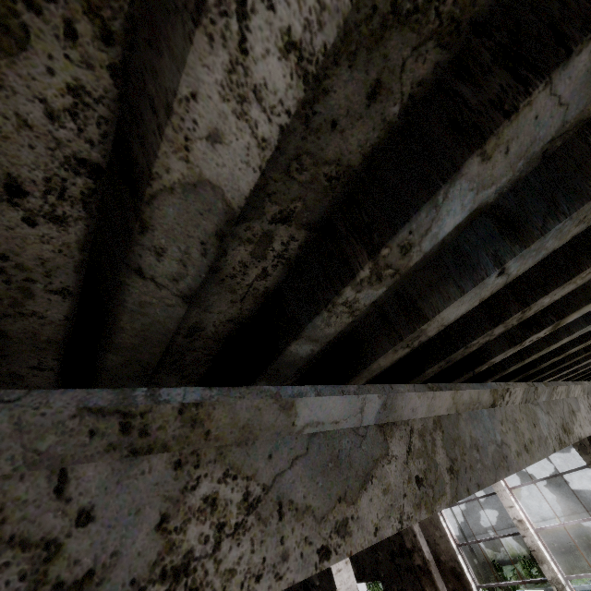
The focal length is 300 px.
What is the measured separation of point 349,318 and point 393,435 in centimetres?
46

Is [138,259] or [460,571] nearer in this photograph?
[138,259]

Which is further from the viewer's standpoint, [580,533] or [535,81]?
[580,533]

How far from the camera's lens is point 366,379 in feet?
4.88

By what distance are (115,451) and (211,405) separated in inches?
7.4

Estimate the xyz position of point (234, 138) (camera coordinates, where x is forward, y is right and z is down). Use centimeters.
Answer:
(44, -9, -23)

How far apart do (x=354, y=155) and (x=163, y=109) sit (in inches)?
17.5

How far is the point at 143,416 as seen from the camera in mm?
578

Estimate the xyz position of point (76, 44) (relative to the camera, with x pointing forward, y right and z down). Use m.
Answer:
(0.44, -0.33, -0.37)

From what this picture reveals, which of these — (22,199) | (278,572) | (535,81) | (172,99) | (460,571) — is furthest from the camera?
(460,571)

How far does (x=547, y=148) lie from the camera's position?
860 millimetres

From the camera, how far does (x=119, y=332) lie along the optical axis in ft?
2.30

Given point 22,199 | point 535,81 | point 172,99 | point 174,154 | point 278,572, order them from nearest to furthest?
point 172,99 < point 174,154 < point 535,81 < point 22,199 < point 278,572

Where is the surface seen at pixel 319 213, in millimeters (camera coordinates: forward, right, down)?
(809, 67, -224)

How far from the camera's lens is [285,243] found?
86cm

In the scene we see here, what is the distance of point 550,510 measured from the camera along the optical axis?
43.5 ft

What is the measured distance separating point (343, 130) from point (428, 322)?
814 millimetres

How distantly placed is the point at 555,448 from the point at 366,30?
2585 millimetres

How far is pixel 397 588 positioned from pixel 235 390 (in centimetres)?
1138

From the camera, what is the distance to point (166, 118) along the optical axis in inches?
15.9

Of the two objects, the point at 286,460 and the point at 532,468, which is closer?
the point at 286,460

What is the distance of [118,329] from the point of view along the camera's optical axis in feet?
2.27

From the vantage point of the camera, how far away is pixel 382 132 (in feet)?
2.23
